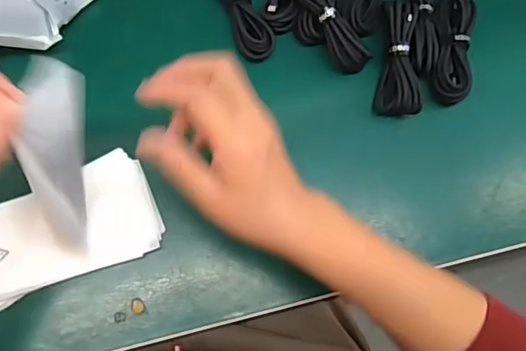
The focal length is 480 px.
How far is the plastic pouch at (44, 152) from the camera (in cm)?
31.8
